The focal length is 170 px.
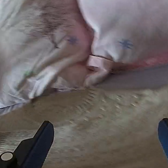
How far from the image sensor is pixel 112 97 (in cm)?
29.8

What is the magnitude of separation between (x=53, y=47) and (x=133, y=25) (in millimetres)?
177

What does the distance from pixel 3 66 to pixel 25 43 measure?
88mm

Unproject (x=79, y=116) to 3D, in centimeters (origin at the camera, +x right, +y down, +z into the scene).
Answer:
(-0.9, 6.0, 29.8)

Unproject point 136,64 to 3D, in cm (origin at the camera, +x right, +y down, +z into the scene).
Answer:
(10.4, -3.9, 32.2)

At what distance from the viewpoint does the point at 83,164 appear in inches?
8.58

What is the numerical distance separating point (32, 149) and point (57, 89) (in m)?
0.305

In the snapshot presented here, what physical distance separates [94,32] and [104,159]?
0.239 metres

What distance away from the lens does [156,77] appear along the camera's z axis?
11.32 inches

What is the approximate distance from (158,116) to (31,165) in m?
0.191

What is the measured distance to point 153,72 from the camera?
302 mm

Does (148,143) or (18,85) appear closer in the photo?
(148,143)

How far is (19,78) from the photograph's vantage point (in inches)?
15.15

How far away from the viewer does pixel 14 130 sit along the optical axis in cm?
36.1

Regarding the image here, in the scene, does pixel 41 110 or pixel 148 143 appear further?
pixel 41 110

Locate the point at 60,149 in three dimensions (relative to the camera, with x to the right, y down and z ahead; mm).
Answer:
(-41, 108, 258)

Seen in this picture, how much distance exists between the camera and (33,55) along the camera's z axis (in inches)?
14.21

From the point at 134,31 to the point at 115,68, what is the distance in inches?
3.65

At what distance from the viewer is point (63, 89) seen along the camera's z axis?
37.7 centimetres

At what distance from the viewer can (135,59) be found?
31.1cm

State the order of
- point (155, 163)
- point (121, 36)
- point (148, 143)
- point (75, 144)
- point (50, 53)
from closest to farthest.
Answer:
point (155, 163) → point (148, 143) → point (75, 144) → point (121, 36) → point (50, 53)

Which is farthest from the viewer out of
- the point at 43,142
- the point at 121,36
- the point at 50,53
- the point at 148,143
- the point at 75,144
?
the point at 50,53
